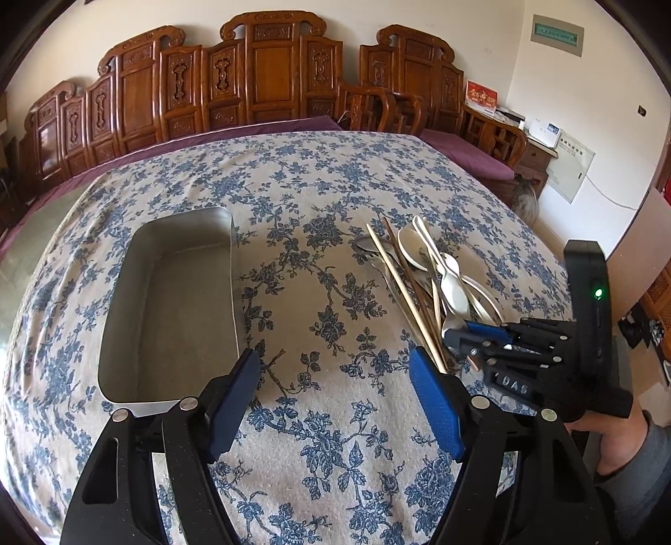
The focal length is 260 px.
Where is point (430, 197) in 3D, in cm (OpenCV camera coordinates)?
(17.1, -15.8, 42.3)

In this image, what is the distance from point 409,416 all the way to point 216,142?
2.317ft

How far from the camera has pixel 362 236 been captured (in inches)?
12.84

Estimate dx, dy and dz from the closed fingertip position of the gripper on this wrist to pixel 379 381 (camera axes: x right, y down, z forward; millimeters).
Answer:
(37, 46, 75)

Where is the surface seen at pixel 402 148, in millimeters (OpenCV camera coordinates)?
(177, -362, 597)

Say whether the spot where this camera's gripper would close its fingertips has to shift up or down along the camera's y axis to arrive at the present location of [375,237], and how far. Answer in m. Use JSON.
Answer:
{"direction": "up", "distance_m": 0.091}

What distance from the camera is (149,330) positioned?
0.682ft

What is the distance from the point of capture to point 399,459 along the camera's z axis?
16.2 cm

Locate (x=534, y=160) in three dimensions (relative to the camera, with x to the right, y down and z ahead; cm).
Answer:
(123.6, -77.5, 110.1)

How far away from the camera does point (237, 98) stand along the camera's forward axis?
0.94 metres

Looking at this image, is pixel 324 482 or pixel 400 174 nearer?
pixel 324 482

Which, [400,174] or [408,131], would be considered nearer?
[400,174]

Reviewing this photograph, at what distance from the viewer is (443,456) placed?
0.16 m

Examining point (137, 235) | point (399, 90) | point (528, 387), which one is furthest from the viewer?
point (399, 90)

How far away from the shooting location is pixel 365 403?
0.629ft

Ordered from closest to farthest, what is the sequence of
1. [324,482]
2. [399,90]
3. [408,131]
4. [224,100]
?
[324,482], [408,131], [224,100], [399,90]

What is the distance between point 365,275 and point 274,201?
0.19 metres

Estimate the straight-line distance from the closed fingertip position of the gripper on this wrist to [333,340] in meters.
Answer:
0.10

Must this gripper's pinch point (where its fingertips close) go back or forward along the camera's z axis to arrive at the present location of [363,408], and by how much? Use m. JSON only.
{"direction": "forward", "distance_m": 0.058}

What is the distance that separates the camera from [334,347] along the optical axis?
0.22 m

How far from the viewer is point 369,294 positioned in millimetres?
265

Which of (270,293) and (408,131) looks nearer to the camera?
(270,293)

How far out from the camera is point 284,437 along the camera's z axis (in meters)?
0.17

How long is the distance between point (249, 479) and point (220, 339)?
0.409ft

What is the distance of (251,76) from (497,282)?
1316 mm

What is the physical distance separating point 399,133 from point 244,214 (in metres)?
0.83

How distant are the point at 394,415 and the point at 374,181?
389mm
